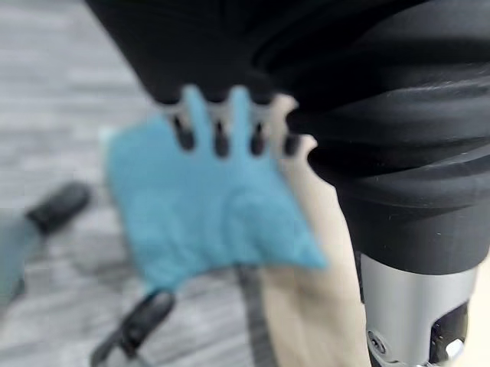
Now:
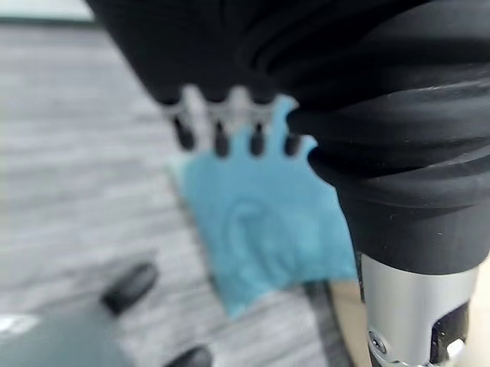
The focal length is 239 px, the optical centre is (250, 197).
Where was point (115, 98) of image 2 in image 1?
[54, 66]
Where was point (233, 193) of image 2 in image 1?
[149, 167]
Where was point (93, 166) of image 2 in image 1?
[15, 133]
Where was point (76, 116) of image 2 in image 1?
[7, 81]
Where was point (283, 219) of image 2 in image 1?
[193, 195]
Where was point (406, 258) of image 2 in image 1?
on the gripper
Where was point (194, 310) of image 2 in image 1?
[109, 293]
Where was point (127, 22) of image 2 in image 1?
on the gripper
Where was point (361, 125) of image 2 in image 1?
on the gripper
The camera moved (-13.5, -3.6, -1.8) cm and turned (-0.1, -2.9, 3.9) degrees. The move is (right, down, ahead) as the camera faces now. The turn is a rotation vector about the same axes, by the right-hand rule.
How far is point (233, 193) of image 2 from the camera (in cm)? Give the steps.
In image 1: (149, 167)
Lens distortion: small
Without the rotation = (149, 167) rotated by (0.1, 2.9, -3.9) degrees = (161, 174)
Disparity in x = 161 − 233 = -72 px
Pixels from centre = 161 − 250 = -89 px
Depth = (focal length × move right − pixels from centre × move ahead) / disparity = (239 × (-13.5) − (-89) × (-1.8)) / (-72) = (-3226.5 − 160.2) / (-72) = -3386.7 / (-72) = 47.0 cm
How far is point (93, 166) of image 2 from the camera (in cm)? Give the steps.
In image 1: (15, 133)
Lens distortion: small
Without the rotation = (15, 133) rotated by (0.1, 2.9, -3.9) degrees = (34, 151)
Disparity in x = 34 − 93 = -59 px
Pixels from centre = 34 − 250 = -216 px
Depth = (focal length × move right − pixels from centre × move ahead) / disparity = (239 × (-13.5) − (-216) × (-1.8)) / (-59) = (-3226.5 − 388.8) / (-59) = -3615.3 / (-59) = 61.3 cm
